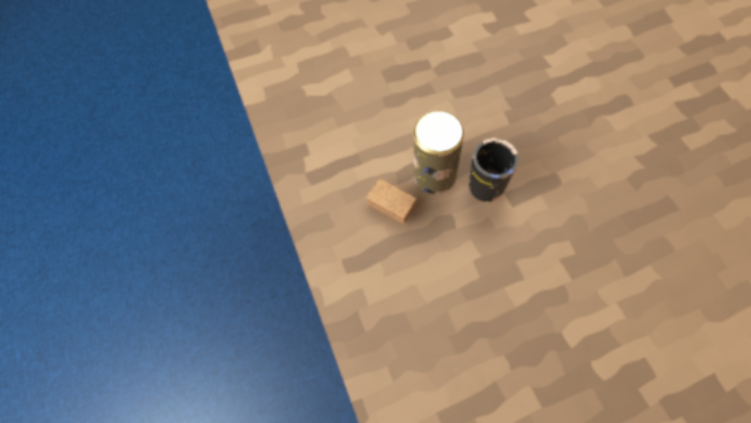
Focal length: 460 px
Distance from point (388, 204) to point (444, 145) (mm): 129
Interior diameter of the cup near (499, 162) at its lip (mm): 53
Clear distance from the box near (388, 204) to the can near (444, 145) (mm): 23
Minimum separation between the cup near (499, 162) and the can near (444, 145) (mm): 17
